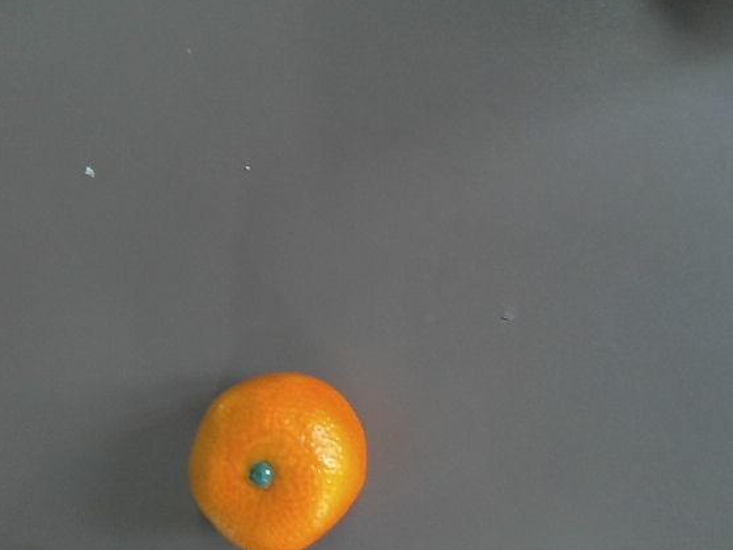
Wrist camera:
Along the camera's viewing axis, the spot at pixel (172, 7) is 0.307 metres out.
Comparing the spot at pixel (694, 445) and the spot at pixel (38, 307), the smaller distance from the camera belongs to the spot at pixel (694, 445).
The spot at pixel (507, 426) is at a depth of 0.268 metres.
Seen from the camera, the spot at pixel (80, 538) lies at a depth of 0.295 metres.
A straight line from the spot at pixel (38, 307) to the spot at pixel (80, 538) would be 0.116 metres long.
